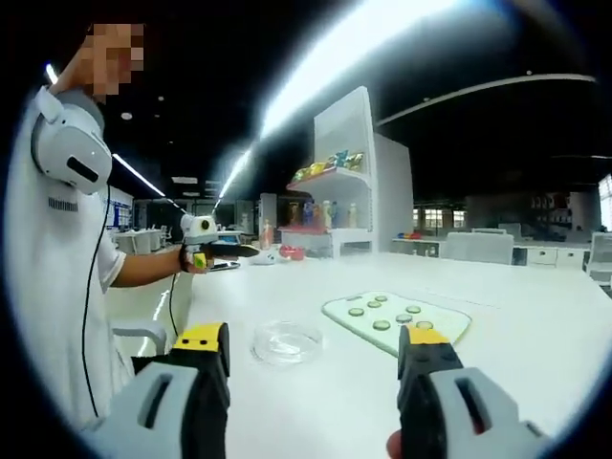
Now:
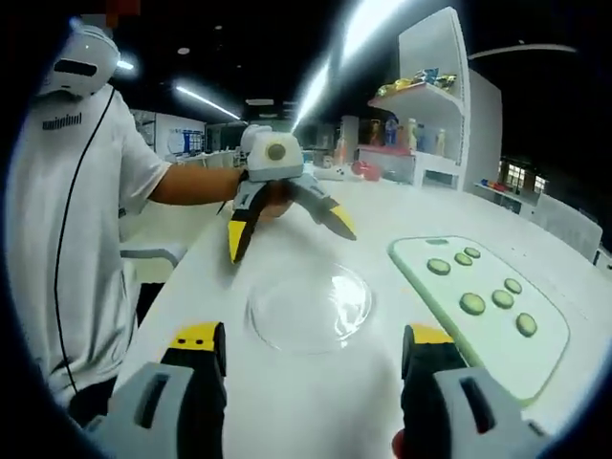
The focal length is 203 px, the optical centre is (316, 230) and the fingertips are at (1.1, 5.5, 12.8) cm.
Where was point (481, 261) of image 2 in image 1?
[388, 302]
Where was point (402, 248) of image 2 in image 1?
[330, 307]
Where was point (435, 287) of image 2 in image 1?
[355, 322]
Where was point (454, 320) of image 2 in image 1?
[372, 336]
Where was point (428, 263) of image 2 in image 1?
[349, 311]
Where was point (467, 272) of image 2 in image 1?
[377, 310]
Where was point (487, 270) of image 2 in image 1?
[392, 306]
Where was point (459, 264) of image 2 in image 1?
[371, 307]
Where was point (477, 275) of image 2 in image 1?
[384, 310]
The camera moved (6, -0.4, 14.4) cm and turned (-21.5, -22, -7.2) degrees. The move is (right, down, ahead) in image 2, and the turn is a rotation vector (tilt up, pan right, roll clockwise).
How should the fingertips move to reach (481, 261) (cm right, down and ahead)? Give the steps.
Same point in image 1: (388, 302)
Lens distortion: too large to triangulate
Estimated depth ≈ 22.6 cm
Right of the camera ≈ 24.7 cm
Down from the camera ≈ 4.7 cm
From the fingertips = (right, down, depth) - fingertips = (24.7, 4.7, 22.6) - (1.1, 5.5, 12.8) = (23.6, -0.8, 9.8) cm
Between the fingers? no
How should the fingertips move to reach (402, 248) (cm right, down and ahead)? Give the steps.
Same point in image 1: (330, 307)
Lens distortion: too large to triangulate
Estimated depth ≈ 26.4 cm
Right of the camera ≈ 11.9 cm
Down from the camera ≈ 2.5 cm
From the fingertips = (right, down, depth) - fingertips = (11.9, 2.5, 26.4) - (1.1, 5.5, 12.8) = (10.8, -3.0, 13.6) cm
Between the fingers? no
